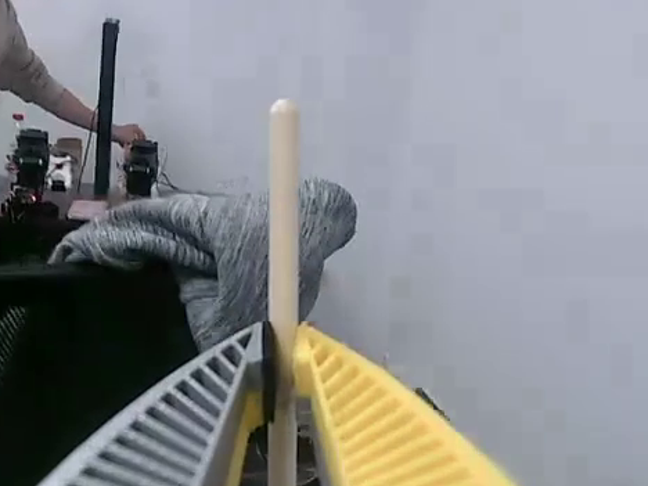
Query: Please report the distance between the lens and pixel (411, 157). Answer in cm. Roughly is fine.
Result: 146 centimeters
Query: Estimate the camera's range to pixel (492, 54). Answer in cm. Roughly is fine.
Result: 124 centimeters
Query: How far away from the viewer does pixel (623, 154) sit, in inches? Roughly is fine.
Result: 39 inches
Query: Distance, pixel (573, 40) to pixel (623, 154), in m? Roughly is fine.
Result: 0.23 meters
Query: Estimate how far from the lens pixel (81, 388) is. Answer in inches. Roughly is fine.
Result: 23 inches
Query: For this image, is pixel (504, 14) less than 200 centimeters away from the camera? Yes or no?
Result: yes
